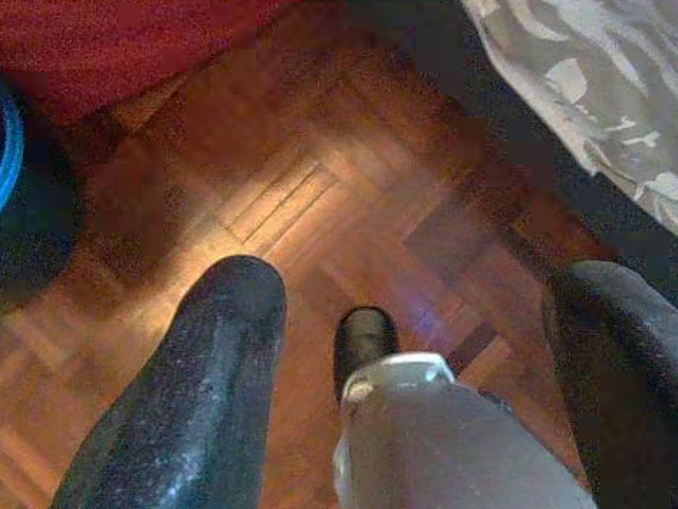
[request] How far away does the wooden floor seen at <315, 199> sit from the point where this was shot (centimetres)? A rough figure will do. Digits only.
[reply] 66
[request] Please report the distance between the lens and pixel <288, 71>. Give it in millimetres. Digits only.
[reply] 659
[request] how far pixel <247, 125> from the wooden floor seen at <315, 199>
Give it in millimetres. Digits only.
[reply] 113
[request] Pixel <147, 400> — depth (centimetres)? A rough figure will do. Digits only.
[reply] 6
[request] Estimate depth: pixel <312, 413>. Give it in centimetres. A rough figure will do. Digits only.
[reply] 64
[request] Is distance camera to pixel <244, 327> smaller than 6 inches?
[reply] yes
